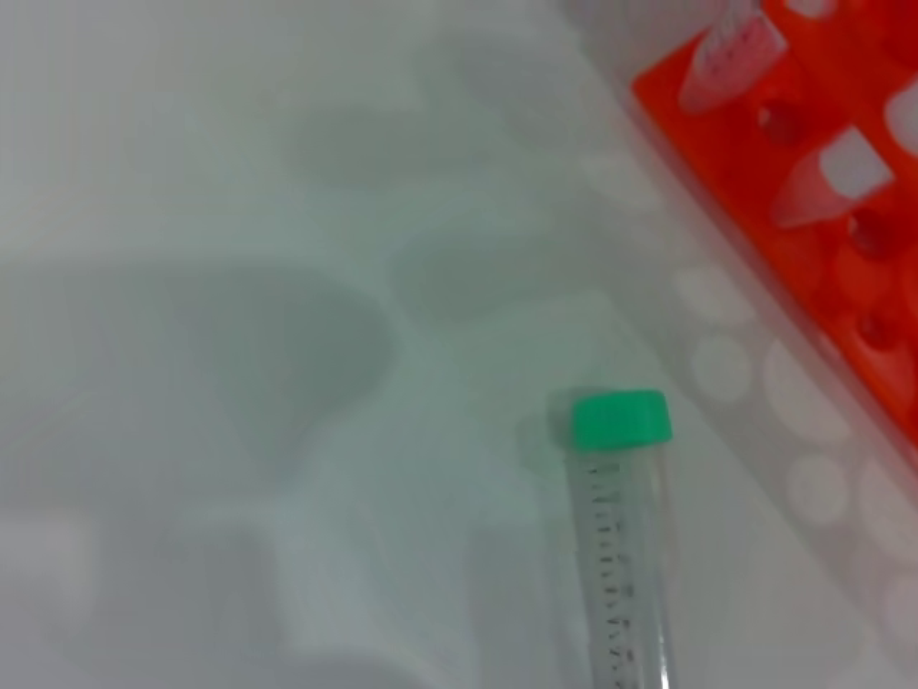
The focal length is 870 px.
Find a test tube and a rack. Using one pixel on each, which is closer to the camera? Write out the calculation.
Test tube: pixel (621, 546), depth ≈ 19.4 cm
Rack: pixel (746, 151), depth ≈ 21.7 cm
Depths: 19.4 < 21.7
Closer to the camera: test tube
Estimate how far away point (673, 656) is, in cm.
19.0
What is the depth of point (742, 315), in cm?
21.6
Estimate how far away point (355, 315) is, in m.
0.191
